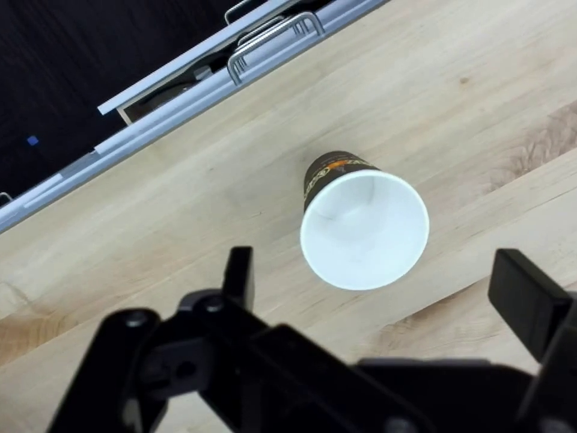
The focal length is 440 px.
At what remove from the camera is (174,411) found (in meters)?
0.48

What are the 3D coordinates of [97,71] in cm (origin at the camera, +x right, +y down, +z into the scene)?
(-47.9, -36.2, 110.9)

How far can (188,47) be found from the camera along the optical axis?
110.8 centimetres

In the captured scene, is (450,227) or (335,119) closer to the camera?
(335,119)

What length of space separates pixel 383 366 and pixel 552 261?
43.5 centimetres

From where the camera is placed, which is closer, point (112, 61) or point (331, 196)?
point (331, 196)

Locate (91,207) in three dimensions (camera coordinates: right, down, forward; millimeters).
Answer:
(-173, -8, 387)

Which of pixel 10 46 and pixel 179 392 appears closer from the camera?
pixel 179 392

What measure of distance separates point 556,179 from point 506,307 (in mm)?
326

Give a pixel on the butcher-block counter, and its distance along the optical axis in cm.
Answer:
(175,199), 39.0 cm

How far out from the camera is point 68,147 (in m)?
1.17

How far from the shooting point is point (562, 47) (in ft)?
1.21

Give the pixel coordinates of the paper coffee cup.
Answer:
[365, 224]

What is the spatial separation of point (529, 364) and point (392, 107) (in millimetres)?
344

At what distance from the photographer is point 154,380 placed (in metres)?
0.11

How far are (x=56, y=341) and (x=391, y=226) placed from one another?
0.34m

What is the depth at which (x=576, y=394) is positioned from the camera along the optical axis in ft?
0.25

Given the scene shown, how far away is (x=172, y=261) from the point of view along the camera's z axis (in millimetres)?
413

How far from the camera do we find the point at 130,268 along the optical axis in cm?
41.2
